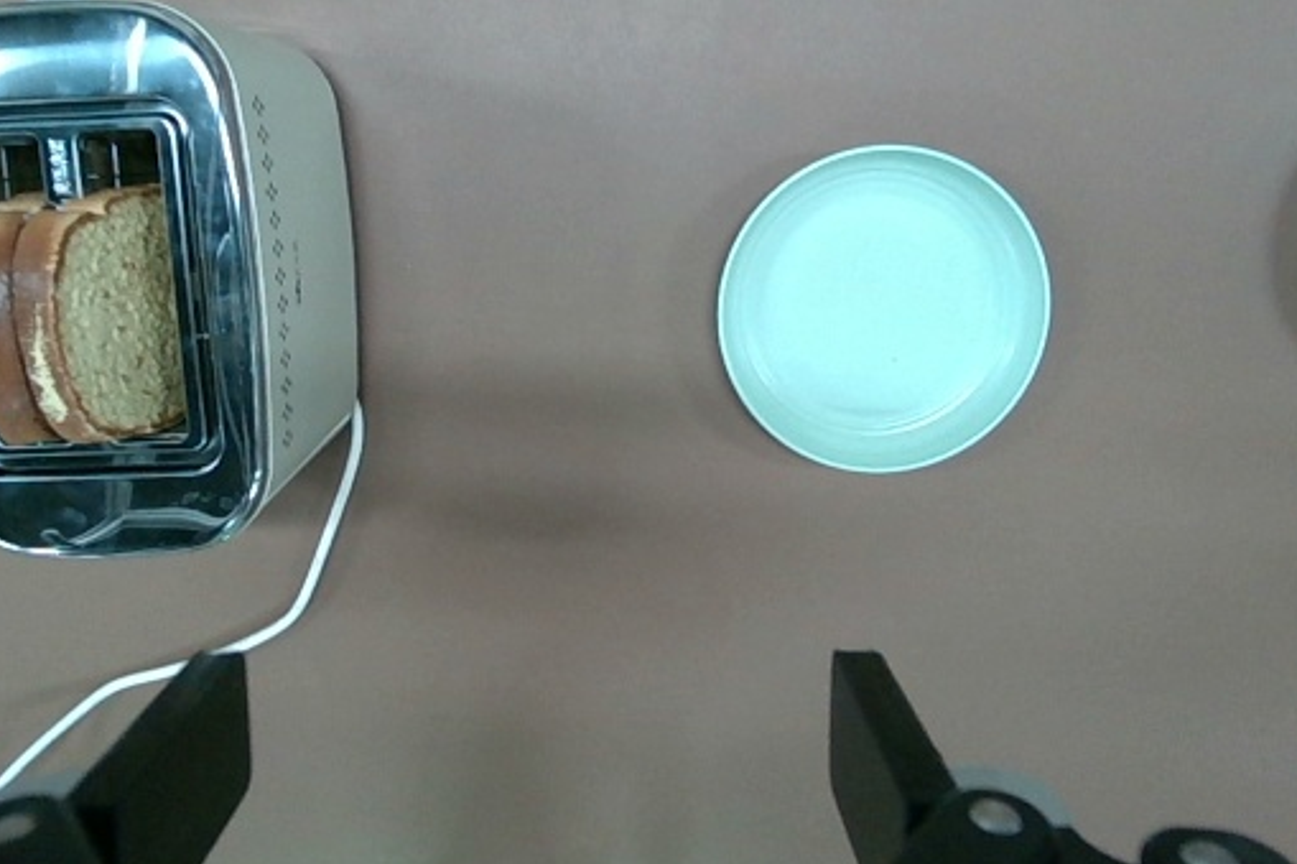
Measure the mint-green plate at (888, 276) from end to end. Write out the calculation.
Physical size ≈ 19.8 cm
Edges: (719, 308), (1048, 308)
Apparent size = 1048 − 719 = 329 px
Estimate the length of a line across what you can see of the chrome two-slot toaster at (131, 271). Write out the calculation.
Physical size ≈ 24.4 cm
Edges: (105, 2), (160, 552)
Apparent size = √((160 − 105)² + (552 − 2)²) = 553 px
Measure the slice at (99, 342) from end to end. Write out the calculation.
Physical size ≈ 10.2 cm
Edges: (81, 199), (112, 439)
Apparent size = √((112 − 81)² + (439 − 199)²) = 242 px
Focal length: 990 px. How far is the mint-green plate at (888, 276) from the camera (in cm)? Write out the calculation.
Distance = focal length × physical size ÷ apparent size = 990 × 19.8 ÷ 329 = 59.6 cm
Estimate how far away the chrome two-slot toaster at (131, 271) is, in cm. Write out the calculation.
Distance = focal length × physical size ÷ apparent size = 990 × 24.4 ÷ 553 = 43.7 cm
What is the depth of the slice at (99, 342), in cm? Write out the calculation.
Distance = focal length × physical size ÷ apparent size = 990 × 10.2 ÷ 242 = 41.7 cm
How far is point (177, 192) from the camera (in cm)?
42.4
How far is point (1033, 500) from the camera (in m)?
0.629
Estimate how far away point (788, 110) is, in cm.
59.4
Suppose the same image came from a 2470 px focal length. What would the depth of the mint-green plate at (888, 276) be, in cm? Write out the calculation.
Distance = focal length × physical size ÷ apparent size = 2470 × 19.8 ÷ 329 = 148.7 cm
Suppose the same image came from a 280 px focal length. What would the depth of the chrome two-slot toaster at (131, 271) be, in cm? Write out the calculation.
Distance = focal length × physical size ÷ apparent size = 280 × 24.4 ÷ 553 = 12.4 cm
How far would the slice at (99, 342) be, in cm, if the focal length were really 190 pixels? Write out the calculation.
Distance = focal length × physical size ÷ apparent size = 190 × 10.2 ÷ 242 = 8.0 cm
